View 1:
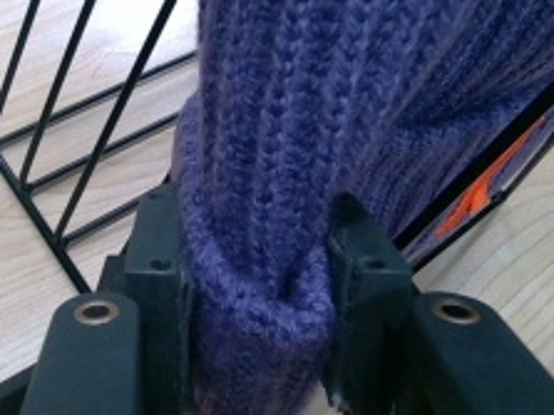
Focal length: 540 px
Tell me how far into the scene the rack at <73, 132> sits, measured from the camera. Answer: 9.7 inches
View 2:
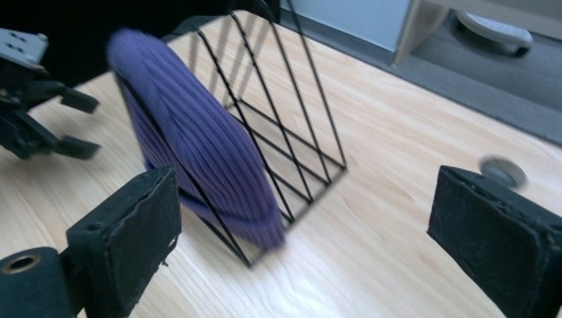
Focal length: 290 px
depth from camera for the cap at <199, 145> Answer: 7.5 inches
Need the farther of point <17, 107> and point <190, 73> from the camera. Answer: point <17, 107>
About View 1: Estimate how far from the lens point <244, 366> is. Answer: 3.3 inches
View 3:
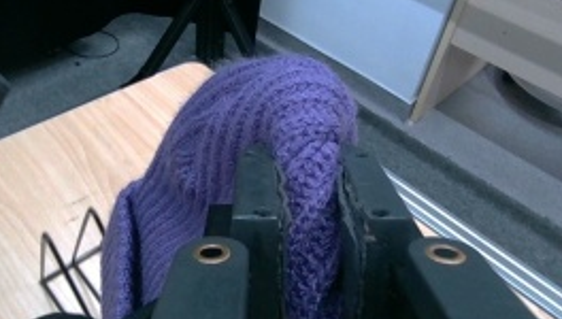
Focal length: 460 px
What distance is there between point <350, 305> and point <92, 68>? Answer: 70.7 inches
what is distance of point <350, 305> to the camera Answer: 3.3 inches
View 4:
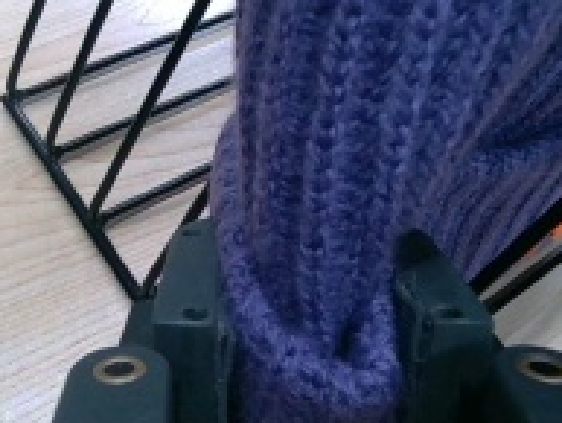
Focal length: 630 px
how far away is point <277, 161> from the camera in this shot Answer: 3.1 inches
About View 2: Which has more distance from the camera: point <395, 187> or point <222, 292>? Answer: point <395, 187>
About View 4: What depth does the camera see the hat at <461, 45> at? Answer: 2.8 inches
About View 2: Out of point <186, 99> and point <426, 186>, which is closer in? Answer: point <186, 99>
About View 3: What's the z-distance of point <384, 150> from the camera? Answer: 61.0 inches
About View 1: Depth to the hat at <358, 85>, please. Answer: 2.9 inches
